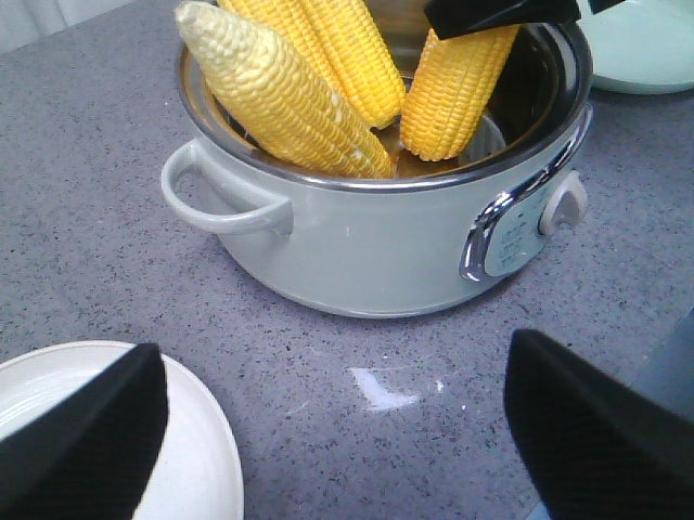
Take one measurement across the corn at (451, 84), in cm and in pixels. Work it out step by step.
Physical span ≈ 5.0 cm
Edge pixels: (416, 71), (488, 99)
Span in the image = sqrt((488 - 416)^2 + (99 - 71)^2) = 77 px
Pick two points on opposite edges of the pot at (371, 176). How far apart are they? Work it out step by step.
Physical span ≈ 20.5 cm
Edge pixels: (163, 191), (571, 163)
Span in the image = sqrt((571 - 163)^2 + (191 - 163)^2) = 409 px
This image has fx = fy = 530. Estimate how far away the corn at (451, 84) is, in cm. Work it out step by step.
Distance = focal length * physical span / span in the image = 530 * 5.0 / 77 = 34.4 cm
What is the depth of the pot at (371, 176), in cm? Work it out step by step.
Distance = focal length * physical span / span in the image = 530 * 20.5 / 409 = 26.6 cm
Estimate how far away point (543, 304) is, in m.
0.36
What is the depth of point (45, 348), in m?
0.35
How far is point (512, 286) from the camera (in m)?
0.37
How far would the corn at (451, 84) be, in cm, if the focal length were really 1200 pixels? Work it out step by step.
Distance = focal length * physical span / span in the image = 1200 * 5.0 / 77 = 77.9 cm
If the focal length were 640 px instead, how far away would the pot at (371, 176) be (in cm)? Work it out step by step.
Distance = focal length * physical span / span in the image = 640 * 20.5 / 409 = 32.1 cm
